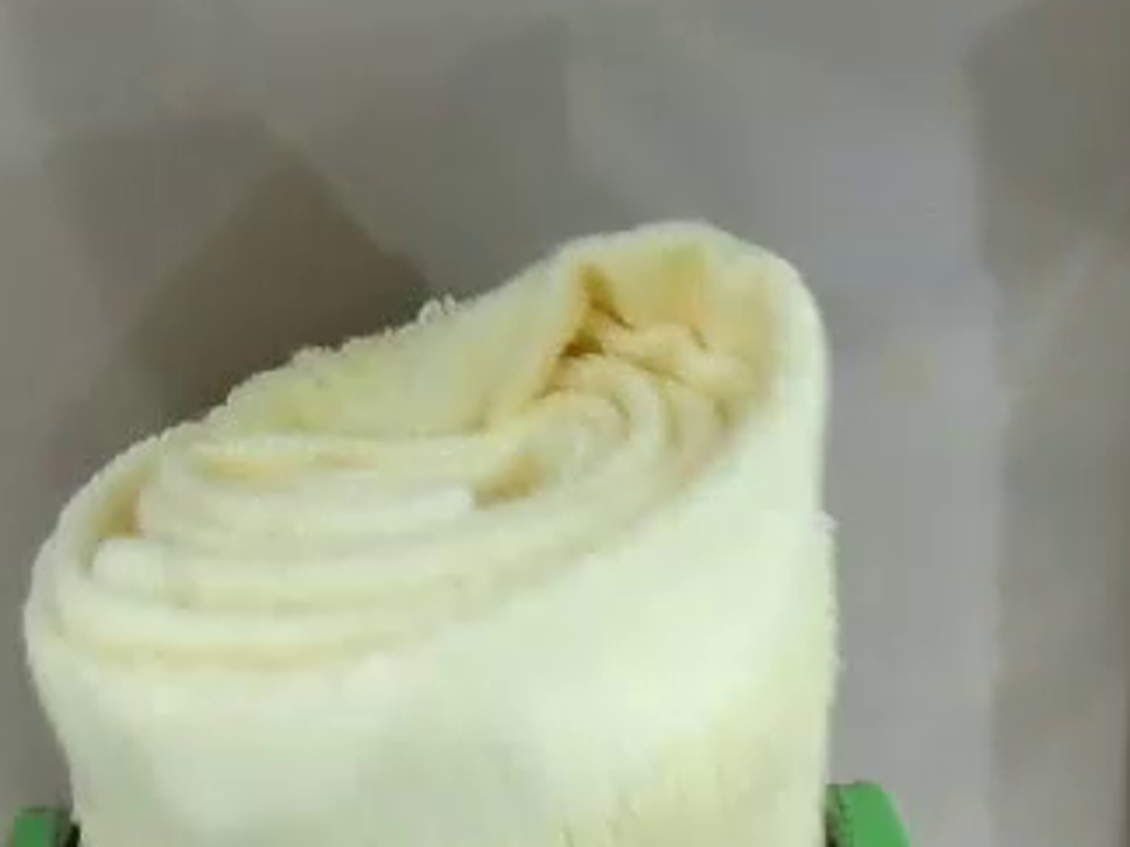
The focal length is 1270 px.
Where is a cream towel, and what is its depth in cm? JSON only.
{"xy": [428, 656], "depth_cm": 9.2}
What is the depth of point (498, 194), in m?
0.153
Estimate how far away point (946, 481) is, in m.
0.192
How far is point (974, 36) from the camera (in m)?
0.168
